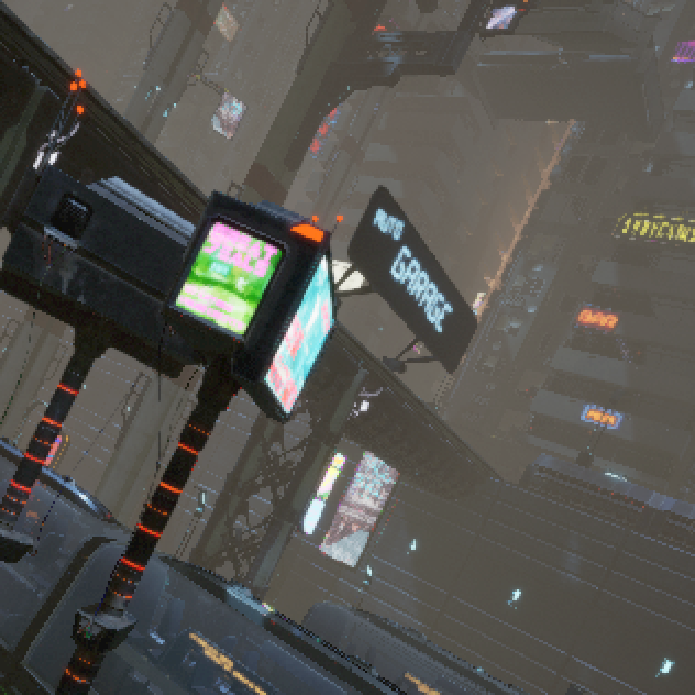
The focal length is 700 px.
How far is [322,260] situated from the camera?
271 inches

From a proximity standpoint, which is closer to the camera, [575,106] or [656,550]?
[656,550]

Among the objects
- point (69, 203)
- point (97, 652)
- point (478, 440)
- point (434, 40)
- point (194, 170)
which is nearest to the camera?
point (97, 652)

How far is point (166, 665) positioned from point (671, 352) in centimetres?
3936

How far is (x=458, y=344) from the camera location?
23981 millimetres

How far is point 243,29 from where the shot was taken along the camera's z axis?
7973 centimetres

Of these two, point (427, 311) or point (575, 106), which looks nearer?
point (427, 311)

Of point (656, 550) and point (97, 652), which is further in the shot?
point (656, 550)

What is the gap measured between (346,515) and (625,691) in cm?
1587

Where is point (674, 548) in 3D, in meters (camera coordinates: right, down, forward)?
(13.58, 8.57, 29.46)

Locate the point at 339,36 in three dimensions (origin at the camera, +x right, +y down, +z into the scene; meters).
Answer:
(-0.54, -13.16, 34.31)

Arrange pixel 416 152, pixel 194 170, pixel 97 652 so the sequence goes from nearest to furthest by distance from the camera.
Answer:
pixel 97 652
pixel 416 152
pixel 194 170

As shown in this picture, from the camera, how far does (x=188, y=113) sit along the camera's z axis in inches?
3349

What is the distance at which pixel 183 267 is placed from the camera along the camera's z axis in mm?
6592

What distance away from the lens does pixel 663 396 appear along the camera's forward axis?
42073 millimetres

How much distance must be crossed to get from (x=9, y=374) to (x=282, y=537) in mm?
20195

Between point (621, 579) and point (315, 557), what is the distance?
15.3 metres

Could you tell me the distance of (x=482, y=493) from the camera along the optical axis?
113ft

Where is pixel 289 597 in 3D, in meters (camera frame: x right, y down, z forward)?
(-3.23, 13.82, 36.84)

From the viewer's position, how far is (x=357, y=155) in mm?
53964

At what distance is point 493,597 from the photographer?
31965 mm

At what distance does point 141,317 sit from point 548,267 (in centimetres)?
4534

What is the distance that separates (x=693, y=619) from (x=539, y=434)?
17.8 meters
